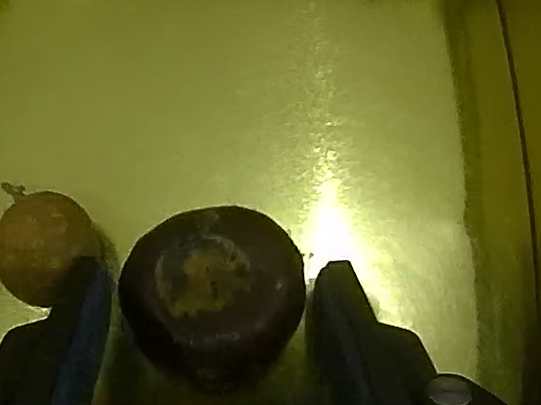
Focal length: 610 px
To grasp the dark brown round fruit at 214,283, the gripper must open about 0.04 m.
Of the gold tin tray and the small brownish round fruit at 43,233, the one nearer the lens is the small brownish round fruit.
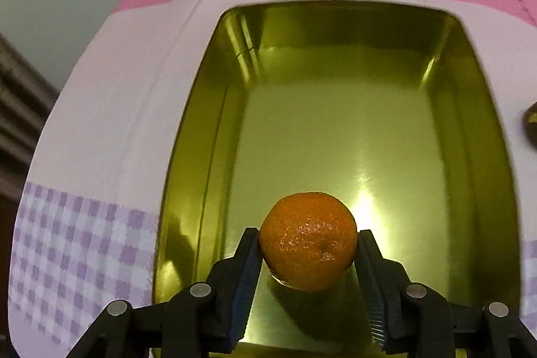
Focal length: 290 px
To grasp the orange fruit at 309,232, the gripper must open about 0.04 m.
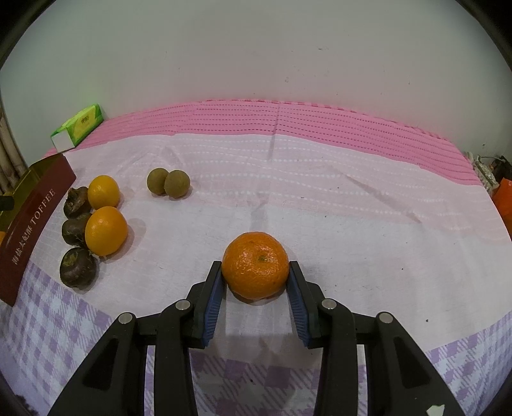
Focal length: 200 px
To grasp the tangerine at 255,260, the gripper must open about 0.04 m.
